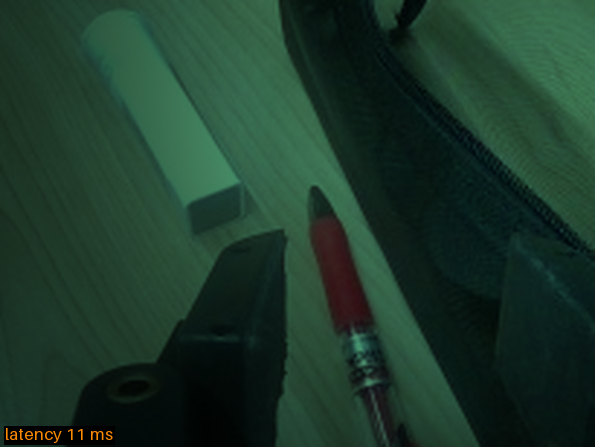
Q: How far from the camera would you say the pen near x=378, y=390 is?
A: The pen near x=378, y=390 sits about 17 centimetres away.
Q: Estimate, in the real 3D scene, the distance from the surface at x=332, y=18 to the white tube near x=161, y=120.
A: Just about 7 centimetres.
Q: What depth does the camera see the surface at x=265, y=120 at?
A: Approximately 24 centimetres.
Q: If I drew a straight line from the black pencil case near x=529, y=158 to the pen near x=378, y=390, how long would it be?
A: 12 centimetres
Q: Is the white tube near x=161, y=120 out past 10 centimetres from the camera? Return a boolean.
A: true
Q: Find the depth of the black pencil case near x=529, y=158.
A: 23 centimetres from the camera.
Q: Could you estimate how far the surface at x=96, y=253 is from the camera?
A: Roughly 20 centimetres.
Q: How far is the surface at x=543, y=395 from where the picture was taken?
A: Its depth is about 8 centimetres.
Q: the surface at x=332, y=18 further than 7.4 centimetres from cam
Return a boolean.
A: true
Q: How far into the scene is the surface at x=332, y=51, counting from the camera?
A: 18 centimetres, roughly.
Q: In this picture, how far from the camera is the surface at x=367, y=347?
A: Approximately 17 centimetres.
